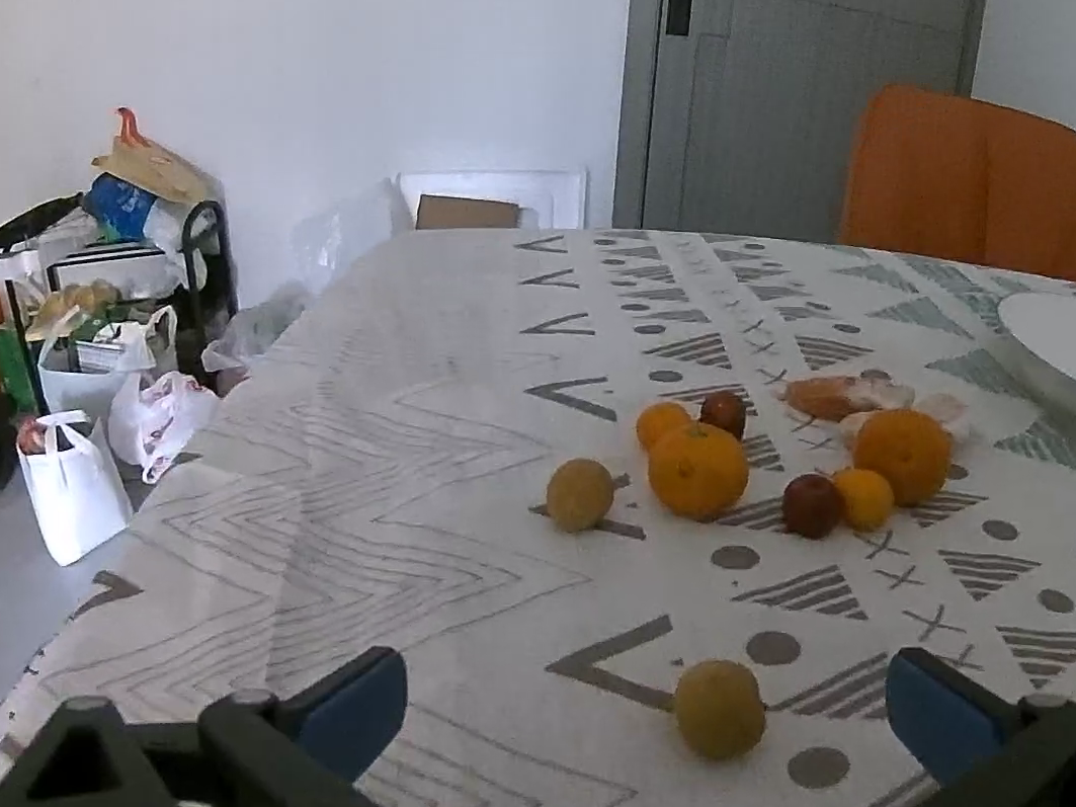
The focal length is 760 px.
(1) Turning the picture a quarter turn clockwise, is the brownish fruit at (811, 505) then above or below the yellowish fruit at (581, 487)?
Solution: below
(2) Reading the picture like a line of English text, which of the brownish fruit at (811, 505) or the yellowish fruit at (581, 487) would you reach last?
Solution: the brownish fruit
